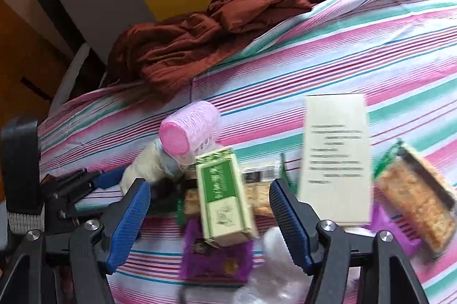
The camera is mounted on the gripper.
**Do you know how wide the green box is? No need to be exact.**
3 cm

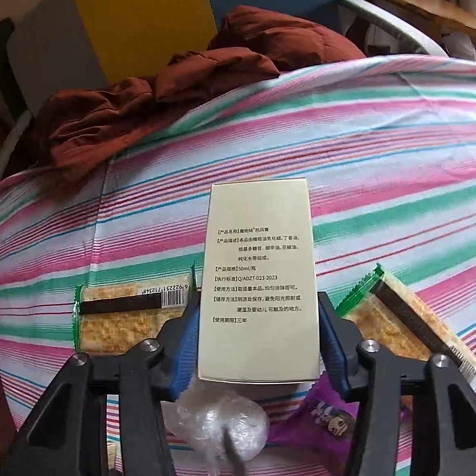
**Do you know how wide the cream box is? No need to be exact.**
5 cm

